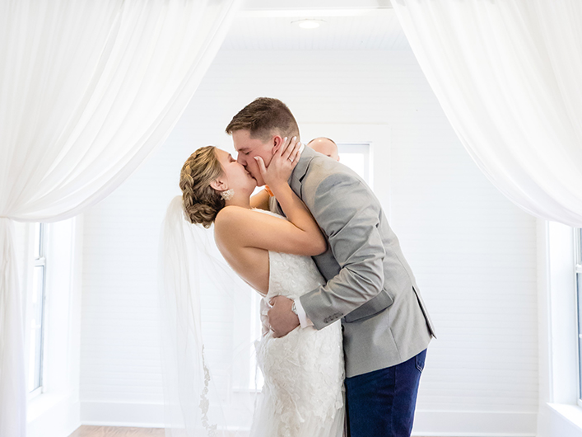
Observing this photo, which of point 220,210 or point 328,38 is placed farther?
point 328,38

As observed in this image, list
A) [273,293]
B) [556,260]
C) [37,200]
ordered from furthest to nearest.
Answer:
1. [556,260]
2. [37,200]
3. [273,293]

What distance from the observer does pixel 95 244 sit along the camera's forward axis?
3973 millimetres

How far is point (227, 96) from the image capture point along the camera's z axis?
13.1 ft

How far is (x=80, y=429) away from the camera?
3.80m

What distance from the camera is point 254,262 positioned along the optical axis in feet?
5.79

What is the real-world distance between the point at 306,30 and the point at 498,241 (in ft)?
6.74

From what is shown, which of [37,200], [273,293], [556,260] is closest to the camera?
[273,293]

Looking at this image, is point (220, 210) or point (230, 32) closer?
point (220, 210)

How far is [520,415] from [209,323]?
236 cm

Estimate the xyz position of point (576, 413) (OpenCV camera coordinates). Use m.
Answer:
(1.82, 1.24, 3.41)

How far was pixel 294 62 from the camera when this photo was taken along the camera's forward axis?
3.99m

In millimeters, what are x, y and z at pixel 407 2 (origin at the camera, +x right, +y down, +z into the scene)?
(555, -1031, 2546)

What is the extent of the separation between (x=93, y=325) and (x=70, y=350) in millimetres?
250

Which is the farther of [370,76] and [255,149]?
[370,76]

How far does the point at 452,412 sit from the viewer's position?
3.86m

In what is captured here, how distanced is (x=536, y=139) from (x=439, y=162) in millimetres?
1460

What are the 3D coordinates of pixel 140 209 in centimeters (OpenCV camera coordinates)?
(-114, -7, 397)

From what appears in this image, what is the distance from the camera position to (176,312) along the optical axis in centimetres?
205

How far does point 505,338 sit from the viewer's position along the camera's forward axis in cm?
389

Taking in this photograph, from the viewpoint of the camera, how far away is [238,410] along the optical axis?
2097mm

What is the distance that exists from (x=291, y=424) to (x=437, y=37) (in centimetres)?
187

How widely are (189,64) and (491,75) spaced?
1.44 meters
